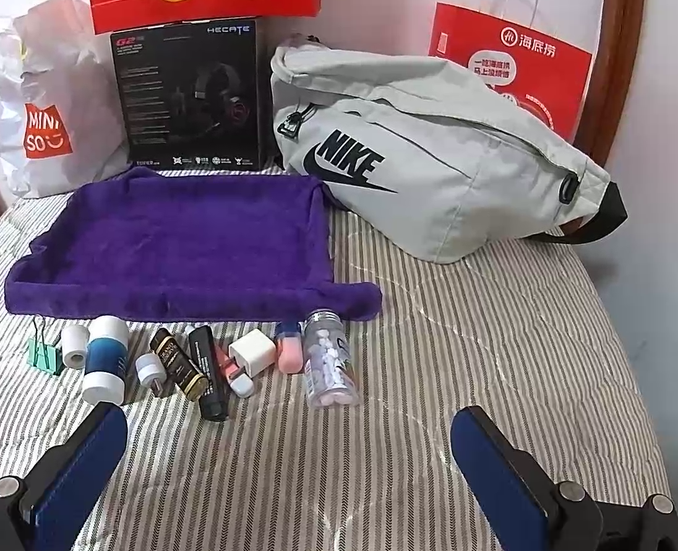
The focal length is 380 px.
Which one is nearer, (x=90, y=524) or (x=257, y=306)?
(x=90, y=524)

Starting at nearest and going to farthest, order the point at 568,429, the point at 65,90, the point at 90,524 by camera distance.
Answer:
the point at 90,524 < the point at 568,429 < the point at 65,90

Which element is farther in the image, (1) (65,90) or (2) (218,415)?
(1) (65,90)

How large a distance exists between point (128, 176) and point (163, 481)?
390 mm

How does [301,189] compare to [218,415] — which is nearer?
[218,415]

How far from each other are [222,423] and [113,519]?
113mm

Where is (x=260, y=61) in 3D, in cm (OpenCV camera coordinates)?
(-9.5, -28.3, 43.8)

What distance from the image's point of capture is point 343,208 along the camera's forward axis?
477 mm

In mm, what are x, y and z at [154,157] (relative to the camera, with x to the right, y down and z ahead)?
(-277, -186, 515)

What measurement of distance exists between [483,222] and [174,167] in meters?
0.444

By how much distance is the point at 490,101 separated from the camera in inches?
12.96

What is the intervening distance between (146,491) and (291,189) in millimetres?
365

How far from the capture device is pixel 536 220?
1.191 feet

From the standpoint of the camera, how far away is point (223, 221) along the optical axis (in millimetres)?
437

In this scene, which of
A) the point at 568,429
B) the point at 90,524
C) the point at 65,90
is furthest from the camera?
the point at 65,90

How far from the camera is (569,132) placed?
0.480 meters

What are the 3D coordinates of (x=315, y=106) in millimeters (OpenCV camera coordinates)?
(-26, -223, 469)

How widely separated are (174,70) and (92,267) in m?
0.282

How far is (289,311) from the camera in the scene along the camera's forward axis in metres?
0.326

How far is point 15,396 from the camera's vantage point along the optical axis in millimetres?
236

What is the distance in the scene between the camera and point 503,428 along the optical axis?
279 mm

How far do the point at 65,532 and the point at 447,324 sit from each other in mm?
348

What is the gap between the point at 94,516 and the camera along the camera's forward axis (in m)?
0.186
